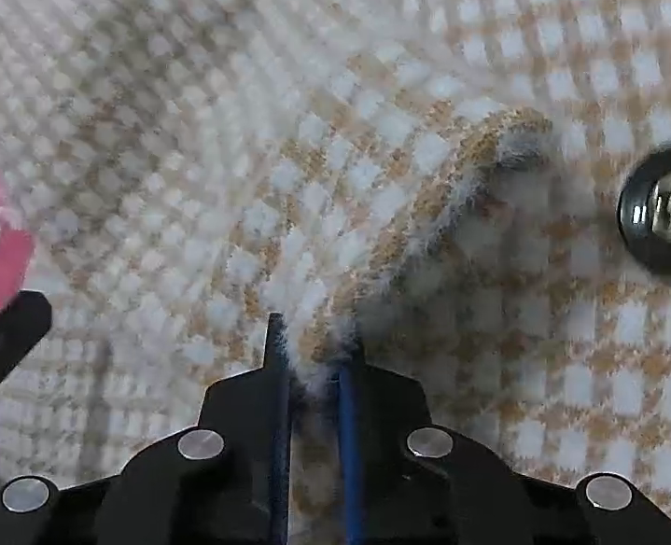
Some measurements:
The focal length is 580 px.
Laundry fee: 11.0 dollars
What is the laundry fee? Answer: 11.0 dollars
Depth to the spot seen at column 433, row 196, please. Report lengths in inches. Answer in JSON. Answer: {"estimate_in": 4.6}
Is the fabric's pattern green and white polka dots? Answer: No, the fabric has a tan and white checked pattern.
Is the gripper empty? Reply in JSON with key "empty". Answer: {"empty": false}
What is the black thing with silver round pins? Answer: It is the robot's gripper.
